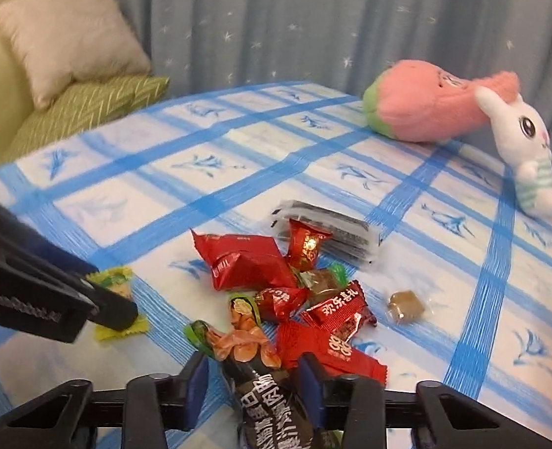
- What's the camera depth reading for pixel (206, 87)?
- Pixel (206, 87) sits 1033 mm from the camera.
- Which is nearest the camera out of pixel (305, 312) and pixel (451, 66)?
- Between pixel (305, 312) and pixel (451, 66), the one that comes first in depth is pixel (305, 312).
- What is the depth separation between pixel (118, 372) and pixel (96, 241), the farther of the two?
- The extra depth of pixel (96, 241) over pixel (118, 372) is 81 mm.
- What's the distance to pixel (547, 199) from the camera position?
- Pixel (547, 199) lies at roughly 381 mm from the camera.
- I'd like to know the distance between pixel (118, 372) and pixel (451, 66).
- Straight-line distance, pixel (118, 372) to pixel (451, 66): 818 mm.
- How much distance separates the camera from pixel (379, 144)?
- From the viewpoint of this photo, pixel (379, 144) is 506 mm away.
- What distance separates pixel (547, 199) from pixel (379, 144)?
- The 3D distance between pixel (547, 199) and pixel (379, 144) comes to 247 mm.
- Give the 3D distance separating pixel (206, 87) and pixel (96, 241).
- The real-world distance between pixel (206, 87) and pixel (96, 241) is approximately 893 mm.
